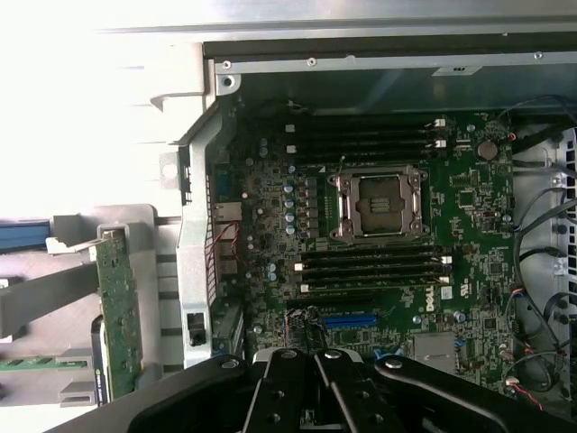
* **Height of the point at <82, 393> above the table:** 2.8cm
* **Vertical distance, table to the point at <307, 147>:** 1.9cm
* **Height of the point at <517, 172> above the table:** 0.0cm
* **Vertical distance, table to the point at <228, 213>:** 4.6cm
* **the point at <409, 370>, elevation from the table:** 27.7cm
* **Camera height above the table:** 37.4cm
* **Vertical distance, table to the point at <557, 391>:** 2.3cm
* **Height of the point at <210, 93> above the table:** 16.4cm
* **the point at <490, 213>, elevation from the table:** 2.1cm
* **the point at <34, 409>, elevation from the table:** 0.0cm
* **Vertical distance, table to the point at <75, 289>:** 4.5cm
